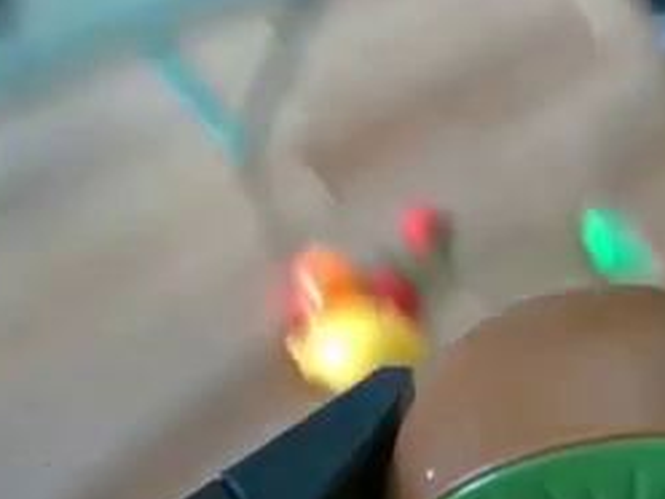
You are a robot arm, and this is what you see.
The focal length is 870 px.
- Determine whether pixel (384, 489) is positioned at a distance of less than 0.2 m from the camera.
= yep
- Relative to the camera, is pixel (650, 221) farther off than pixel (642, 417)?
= yep
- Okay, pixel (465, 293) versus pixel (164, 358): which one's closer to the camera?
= pixel (164, 358)
